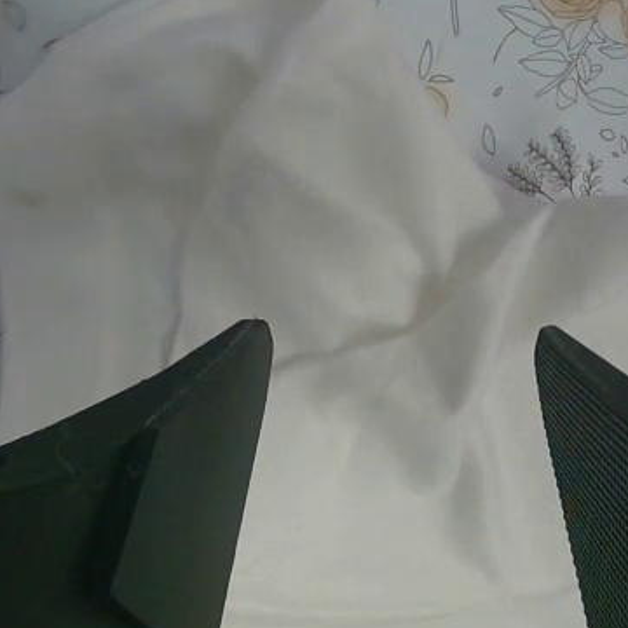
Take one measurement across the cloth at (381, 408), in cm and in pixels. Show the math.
Physical size ≈ 15.6 cm
Opposite edges: (227, 604), (542, 206)
Apparent size = √((542 - 227)² + (604 - 206)²) = 508 px
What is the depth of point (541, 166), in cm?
22.2
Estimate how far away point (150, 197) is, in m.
0.171
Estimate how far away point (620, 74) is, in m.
0.224
